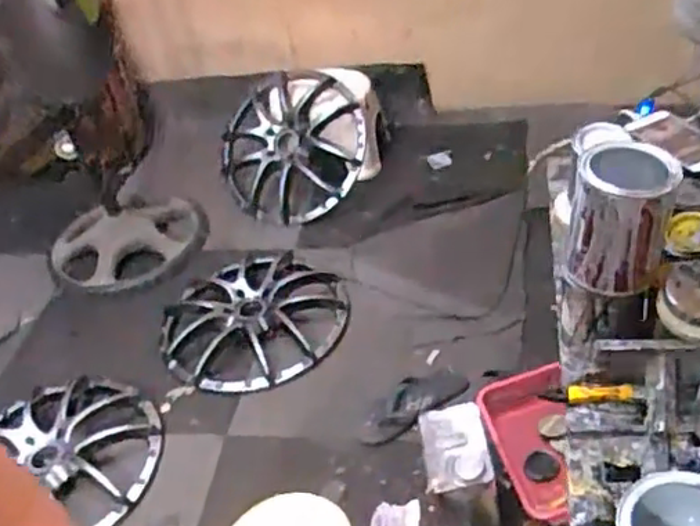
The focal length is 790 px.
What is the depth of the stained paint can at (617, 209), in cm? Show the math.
Opposite edges: (623, 141), (623, 297)
Physical span ≈ 17.4 cm
Apparent span = 297 − 141 = 156 px
Distance from the camera = focal length × physical span / apparent span = 790 × 17.4 / 156 = 88.1 cm
